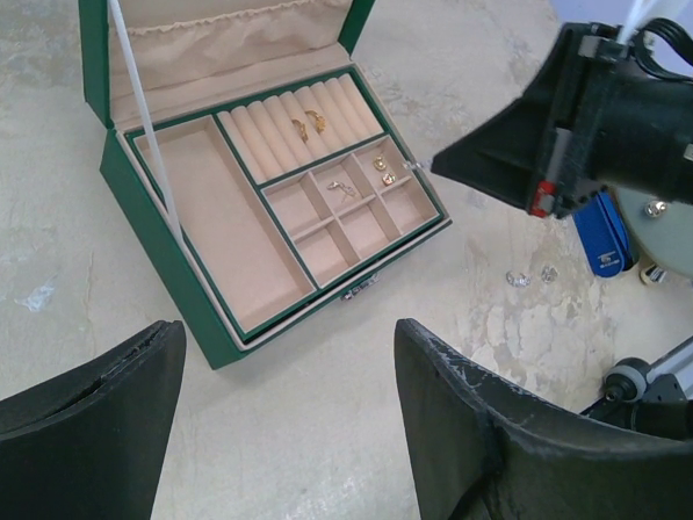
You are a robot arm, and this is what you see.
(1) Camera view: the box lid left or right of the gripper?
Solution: left
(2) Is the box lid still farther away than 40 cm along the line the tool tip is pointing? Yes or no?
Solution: no
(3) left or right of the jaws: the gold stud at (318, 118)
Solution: right
